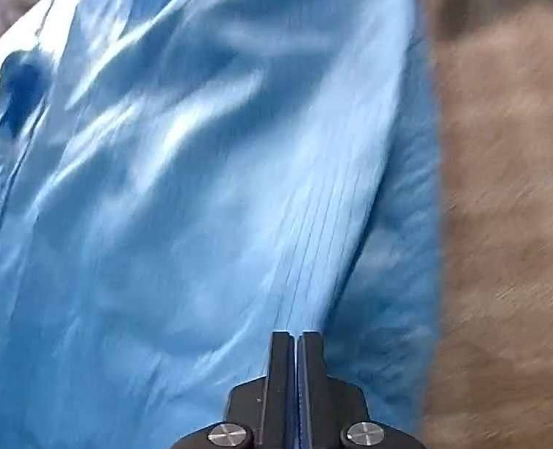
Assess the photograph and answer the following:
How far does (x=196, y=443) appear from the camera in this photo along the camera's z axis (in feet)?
0.243

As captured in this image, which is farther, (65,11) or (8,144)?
(65,11)

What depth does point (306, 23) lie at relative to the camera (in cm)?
21.6

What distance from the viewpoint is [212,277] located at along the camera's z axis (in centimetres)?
18.8

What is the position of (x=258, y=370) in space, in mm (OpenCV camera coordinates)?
(-7, 52, 153)

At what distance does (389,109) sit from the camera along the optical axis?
16.8 centimetres

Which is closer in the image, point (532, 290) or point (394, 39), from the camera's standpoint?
point (532, 290)

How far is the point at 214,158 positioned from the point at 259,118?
2.9 cm

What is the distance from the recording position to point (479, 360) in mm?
133

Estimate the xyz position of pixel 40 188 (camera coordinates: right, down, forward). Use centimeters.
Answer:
(-16.7, -2.6, 28.6)

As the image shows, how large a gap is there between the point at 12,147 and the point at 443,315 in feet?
1.127

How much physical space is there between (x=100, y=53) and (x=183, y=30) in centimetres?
10.1

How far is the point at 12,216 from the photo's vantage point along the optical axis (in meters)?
0.288

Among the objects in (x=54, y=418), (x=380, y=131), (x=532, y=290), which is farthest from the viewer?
(x=54, y=418)

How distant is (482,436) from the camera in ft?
0.403

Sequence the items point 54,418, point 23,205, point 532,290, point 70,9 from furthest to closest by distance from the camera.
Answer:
point 70,9 > point 23,205 > point 54,418 > point 532,290

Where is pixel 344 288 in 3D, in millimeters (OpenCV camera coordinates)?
(23, 22, 150)

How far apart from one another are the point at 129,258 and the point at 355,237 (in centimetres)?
11.7

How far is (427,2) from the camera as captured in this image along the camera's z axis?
203mm

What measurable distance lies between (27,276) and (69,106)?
13.4cm

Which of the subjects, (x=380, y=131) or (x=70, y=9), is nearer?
(x=380, y=131)

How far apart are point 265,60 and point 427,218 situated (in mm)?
117

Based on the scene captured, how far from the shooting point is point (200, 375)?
169mm
